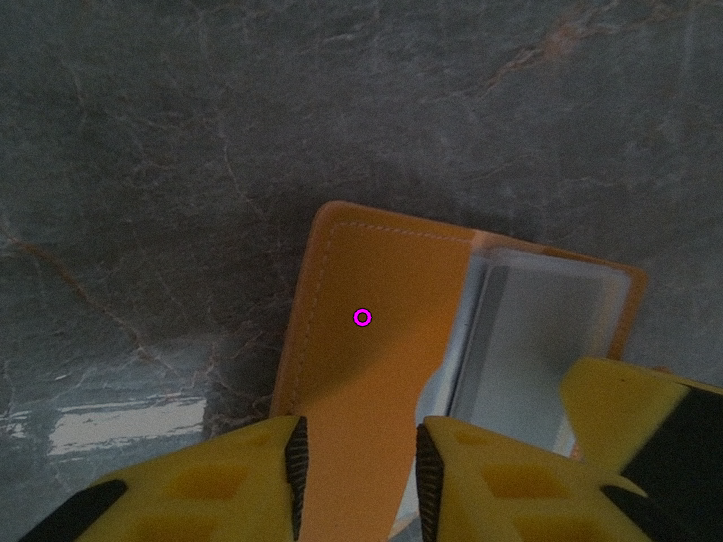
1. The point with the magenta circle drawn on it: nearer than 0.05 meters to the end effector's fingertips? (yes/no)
yes
